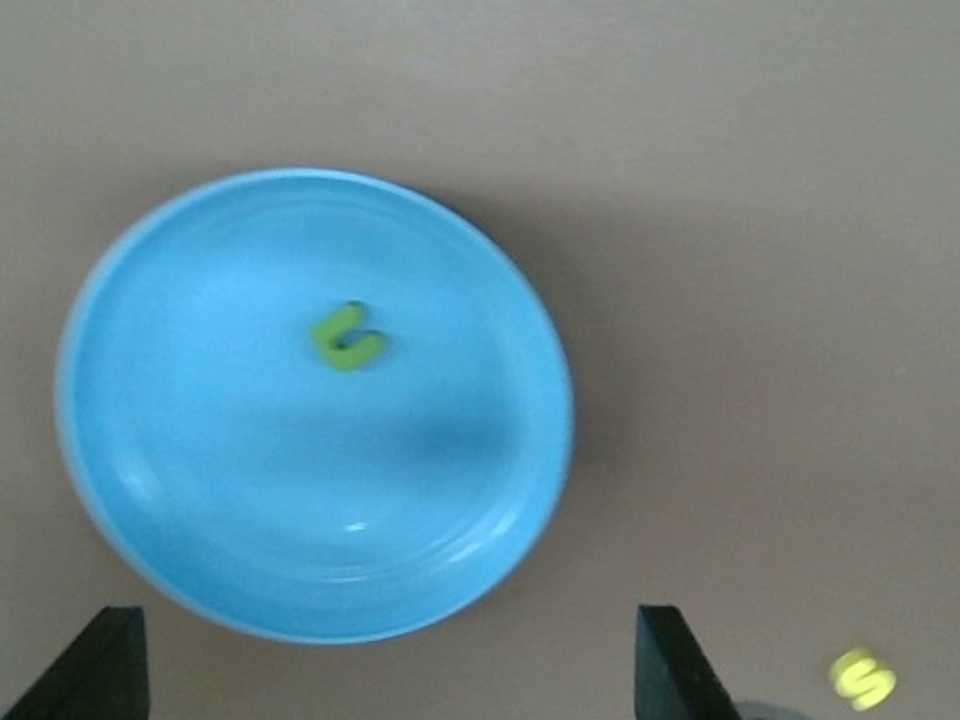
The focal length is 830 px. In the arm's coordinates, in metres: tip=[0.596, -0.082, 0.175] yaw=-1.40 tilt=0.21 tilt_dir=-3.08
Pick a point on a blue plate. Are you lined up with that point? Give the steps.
Blue plate: at (185, 496)
Where the gripper would land: (428, 337)
Offset right in the image ≈ -0.104 m
Offset up in the image ≈ -0.066 m
Image right, in the arm's axes = (cos(yaw), sin(yaw)) = (cos(-1.40), sin(-1.40)) = (0.170, -0.985)
Image up, in the arm's axes = (-sin(yaw), cos(yaw)) = (0.985, 0.170)
Move = offset right × image right + offset up × image up = -0.104 × (0.170, -0.985) + (-0.066) × (0.985, 0.170) = (-0.083, 0.091) m
Goal = tip + move = (0.596, -0.082) + (-0.083, 0.091) = (0.513, 0.009) m
Length of the move = √((-0.083)² + 0.091²) = 0.123 m
Lined up (within 0.02 m)? 0.123 ≥ 0.02, so no
